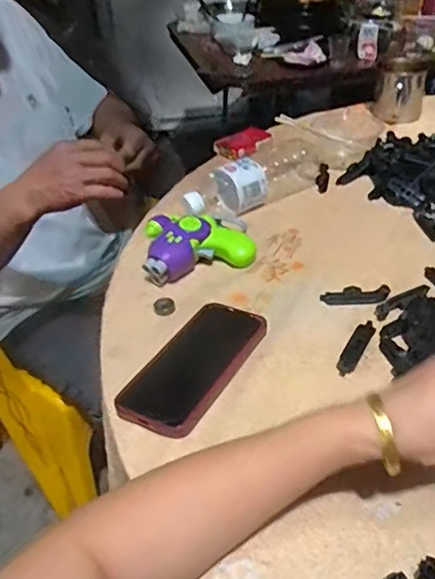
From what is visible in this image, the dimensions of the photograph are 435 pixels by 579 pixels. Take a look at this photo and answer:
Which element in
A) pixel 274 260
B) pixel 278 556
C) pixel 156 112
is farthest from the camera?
pixel 156 112

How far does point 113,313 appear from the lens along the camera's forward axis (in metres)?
0.577

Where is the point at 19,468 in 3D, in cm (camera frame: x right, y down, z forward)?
(-45.9, 43.1, 128.2)

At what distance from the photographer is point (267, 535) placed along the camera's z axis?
14.33 inches

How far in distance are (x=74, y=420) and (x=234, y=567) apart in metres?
0.733

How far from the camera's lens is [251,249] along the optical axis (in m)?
0.623

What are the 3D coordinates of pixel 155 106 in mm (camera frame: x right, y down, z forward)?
(-289, -914, 2740)

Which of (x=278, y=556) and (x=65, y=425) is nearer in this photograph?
(x=278, y=556)

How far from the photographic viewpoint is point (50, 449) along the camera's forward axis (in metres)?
1.030

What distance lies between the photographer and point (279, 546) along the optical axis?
356 millimetres

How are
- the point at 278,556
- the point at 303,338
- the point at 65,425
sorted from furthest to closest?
the point at 65,425 > the point at 303,338 > the point at 278,556

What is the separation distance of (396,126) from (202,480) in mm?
785

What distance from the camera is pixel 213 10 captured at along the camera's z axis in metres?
1.778

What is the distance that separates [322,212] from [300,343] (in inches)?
10.14

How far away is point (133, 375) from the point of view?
487mm

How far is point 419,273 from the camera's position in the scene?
0.575 meters

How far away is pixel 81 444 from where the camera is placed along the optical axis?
3.408 ft

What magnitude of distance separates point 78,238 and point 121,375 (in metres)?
0.579

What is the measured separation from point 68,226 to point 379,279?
25.08 inches

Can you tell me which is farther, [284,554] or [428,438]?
[284,554]

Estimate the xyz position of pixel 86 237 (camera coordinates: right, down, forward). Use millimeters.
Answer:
(-238, -94, 1032)

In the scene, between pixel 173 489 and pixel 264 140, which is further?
pixel 264 140

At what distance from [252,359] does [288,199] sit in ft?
1.037
